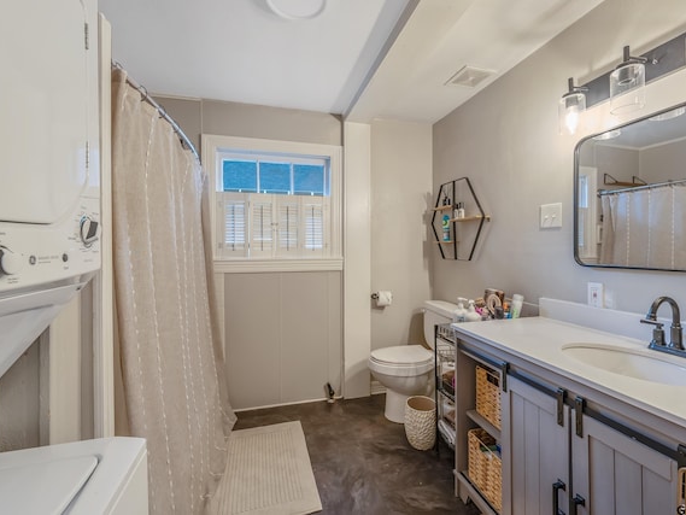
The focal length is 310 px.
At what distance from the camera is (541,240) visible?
165 cm

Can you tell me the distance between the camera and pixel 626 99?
1238 mm

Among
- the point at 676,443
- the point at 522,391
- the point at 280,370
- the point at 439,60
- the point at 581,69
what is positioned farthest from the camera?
the point at 280,370

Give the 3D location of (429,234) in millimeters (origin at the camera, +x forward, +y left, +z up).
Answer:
(2613, -738, 194)

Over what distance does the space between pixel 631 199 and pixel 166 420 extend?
2.01 metres

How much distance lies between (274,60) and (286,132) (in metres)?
0.61

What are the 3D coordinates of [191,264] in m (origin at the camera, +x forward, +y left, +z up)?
(1.56, 0.78, -0.04)

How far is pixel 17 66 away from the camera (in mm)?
446

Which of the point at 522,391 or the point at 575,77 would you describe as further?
the point at 575,77

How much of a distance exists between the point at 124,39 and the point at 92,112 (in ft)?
4.39

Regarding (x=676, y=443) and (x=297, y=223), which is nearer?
(x=676, y=443)

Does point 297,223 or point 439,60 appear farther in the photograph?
point 297,223

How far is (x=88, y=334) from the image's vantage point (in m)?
0.84

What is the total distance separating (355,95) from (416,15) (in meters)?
0.89

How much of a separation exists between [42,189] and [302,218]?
191cm

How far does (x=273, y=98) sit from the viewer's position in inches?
85.8

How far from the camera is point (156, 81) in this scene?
194 cm

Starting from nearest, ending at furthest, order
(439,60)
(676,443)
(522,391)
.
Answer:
(676,443) → (522,391) → (439,60)

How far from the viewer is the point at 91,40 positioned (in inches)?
25.6

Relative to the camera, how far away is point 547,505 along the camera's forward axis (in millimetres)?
1021

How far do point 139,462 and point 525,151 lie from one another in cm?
209

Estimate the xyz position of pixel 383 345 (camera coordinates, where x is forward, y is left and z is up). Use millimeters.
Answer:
(2535, -338, -729)

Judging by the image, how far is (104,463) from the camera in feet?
1.95
